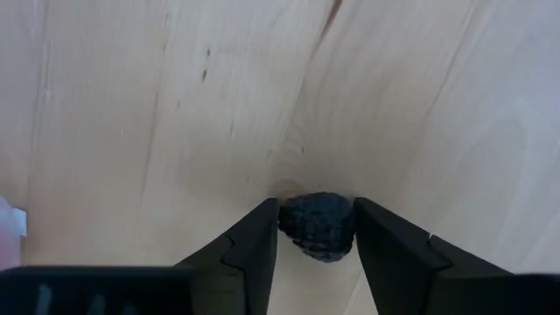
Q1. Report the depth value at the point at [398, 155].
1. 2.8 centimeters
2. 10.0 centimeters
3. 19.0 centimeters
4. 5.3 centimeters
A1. 2.

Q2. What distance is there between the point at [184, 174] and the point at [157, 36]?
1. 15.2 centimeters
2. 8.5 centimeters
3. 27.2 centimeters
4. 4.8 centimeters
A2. 4.

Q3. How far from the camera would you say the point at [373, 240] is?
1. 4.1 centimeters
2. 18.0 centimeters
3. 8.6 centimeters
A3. 3.

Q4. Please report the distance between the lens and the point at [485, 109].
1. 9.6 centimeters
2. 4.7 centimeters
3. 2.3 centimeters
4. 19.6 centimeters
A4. 1.

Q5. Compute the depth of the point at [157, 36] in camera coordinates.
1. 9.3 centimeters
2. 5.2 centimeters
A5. 1.

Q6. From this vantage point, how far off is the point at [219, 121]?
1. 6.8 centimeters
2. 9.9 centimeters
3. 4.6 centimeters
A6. 2.

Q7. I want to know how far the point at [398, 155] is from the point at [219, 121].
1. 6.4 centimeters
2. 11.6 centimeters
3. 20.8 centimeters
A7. 1.

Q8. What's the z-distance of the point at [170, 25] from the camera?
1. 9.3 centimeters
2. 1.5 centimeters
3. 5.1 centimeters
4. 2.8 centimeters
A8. 1.

